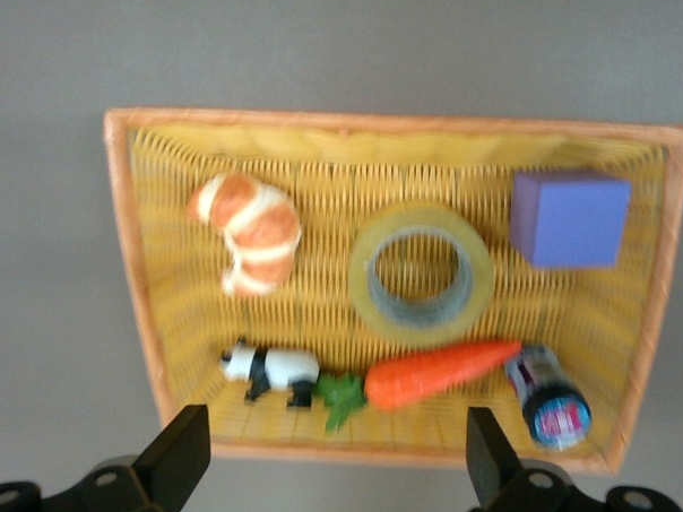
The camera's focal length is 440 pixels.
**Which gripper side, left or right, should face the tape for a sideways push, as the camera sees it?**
Right

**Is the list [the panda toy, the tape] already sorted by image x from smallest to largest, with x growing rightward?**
Yes

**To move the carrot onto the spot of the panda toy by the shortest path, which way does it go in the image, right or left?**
Left

